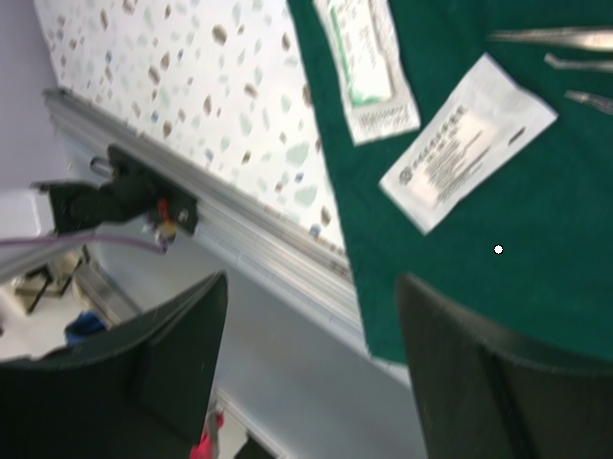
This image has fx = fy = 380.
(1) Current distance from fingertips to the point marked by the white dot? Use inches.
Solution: Roughly 7.9 in.
